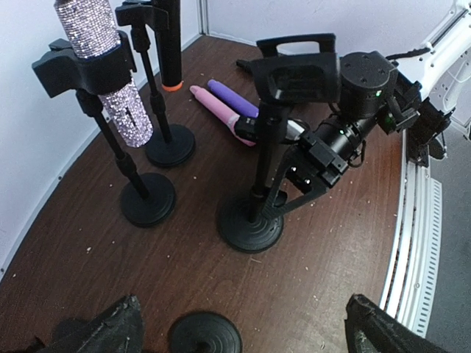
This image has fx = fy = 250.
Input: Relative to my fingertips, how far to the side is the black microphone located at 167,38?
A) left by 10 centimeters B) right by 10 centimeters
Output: A
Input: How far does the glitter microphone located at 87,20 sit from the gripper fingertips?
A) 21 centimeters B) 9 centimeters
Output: A
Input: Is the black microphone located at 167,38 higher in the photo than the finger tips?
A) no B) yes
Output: B
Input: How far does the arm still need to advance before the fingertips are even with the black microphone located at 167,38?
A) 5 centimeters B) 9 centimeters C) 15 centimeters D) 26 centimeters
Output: D
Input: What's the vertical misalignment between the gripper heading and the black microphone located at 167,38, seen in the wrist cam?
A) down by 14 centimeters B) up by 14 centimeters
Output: B
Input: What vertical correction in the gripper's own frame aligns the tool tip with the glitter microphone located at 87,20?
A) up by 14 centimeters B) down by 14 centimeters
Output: A
